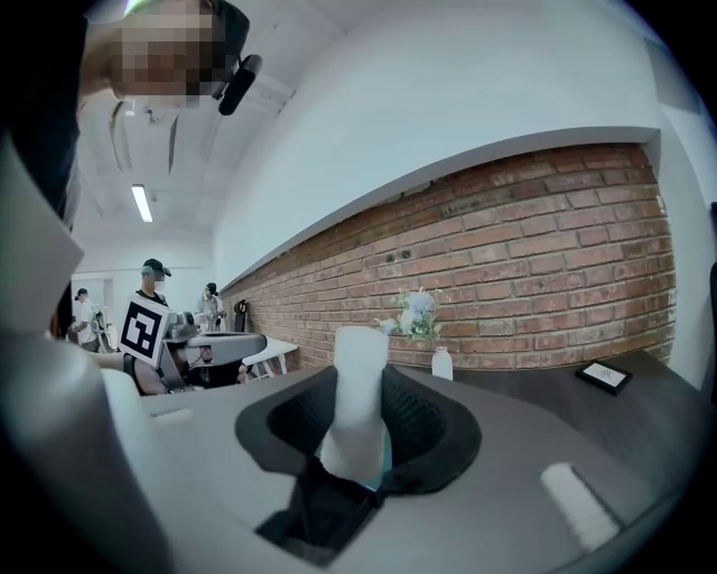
The estimated depth of pixel x=221, y=231 from the camera is 217 cm.
From where the picture was taken, pixel x=269, y=201 is about 100 cm away.
In this image, the depth of pixel x=283, y=147 is roughly 89 cm.
